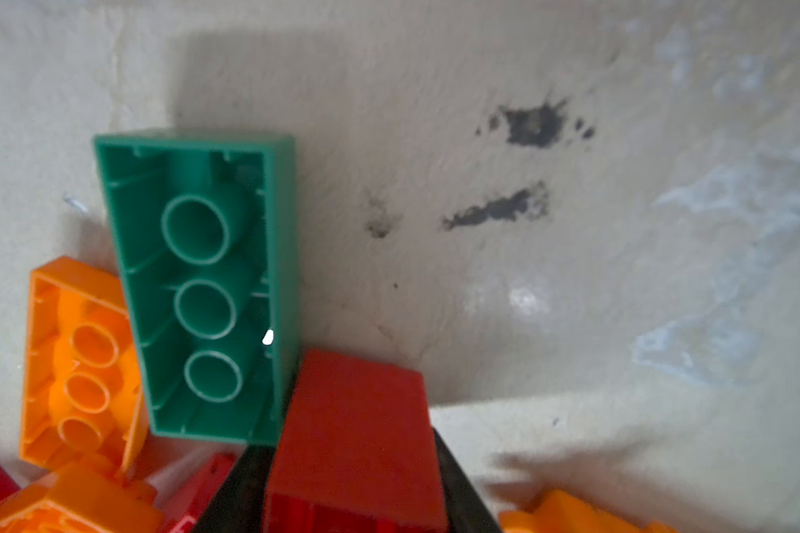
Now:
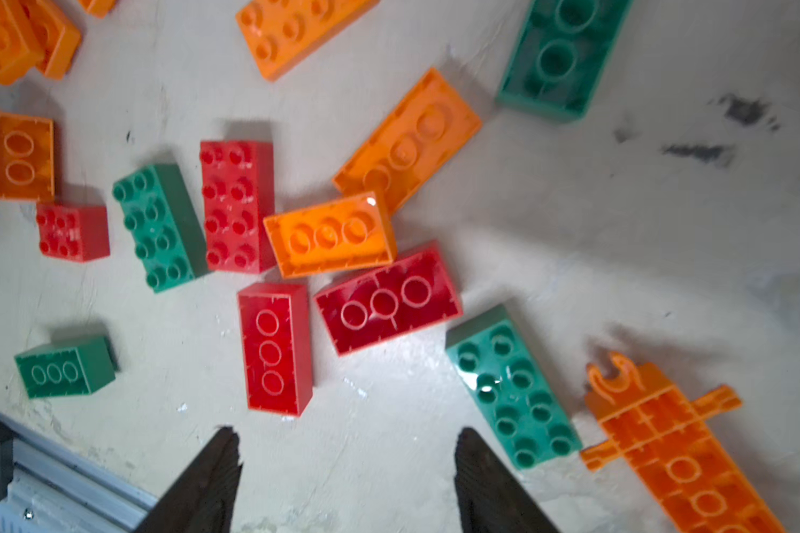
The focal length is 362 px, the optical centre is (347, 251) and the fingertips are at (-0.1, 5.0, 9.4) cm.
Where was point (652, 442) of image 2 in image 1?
out of view
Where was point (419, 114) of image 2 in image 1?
[71, 339]
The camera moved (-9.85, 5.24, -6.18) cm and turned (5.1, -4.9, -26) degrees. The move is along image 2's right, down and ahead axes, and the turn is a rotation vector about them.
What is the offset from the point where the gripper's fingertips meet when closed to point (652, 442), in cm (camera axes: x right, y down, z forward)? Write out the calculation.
In image 1: out of view, so can't triangulate
Depth by eye ≈ 14.6 cm
Right of the camera ≈ 12.4 cm
Down from the camera ≈ 7.2 cm
From the fingertips = (right, down, depth) − fingertips = (12.4, 7.2, 14.6) − (-0.1, 5.0, 9.4) = (12.5, 2.2, 5.2) cm
Between the fingers? no
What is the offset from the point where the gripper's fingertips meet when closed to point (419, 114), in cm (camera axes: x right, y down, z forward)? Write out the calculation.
In image 1: (71, 339)
Lens distortion: small
Corrected for the turn = (71, 339) rotated by (-5.1, 4.9, 26) degrees = (97, 248)
Disparity in x = 97 − 419 = -322 px
Pixels from centre = 97 − 347 = -250 px
Depth = (focal length × move right − pixels from centre × move ahead) ÷ disparity = (362 × (-9.85) − (-250) × (-6.18)) ÷ (-322) = (-3565.7 − 1545) ÷ (-322) = -5110.7 ÷ (-322) = 15.9 cm
Right of the camera ≈ 3.2 cm
Down from the camera ≈ -5.6 cm
From the fingertips = (right, down, depth) − fingertips = (3.2, -5.6, 15.9) − (-0.1, 5.0, 9.4) = (3.3, -10.6, 6.5) cm
Between the fingers? no
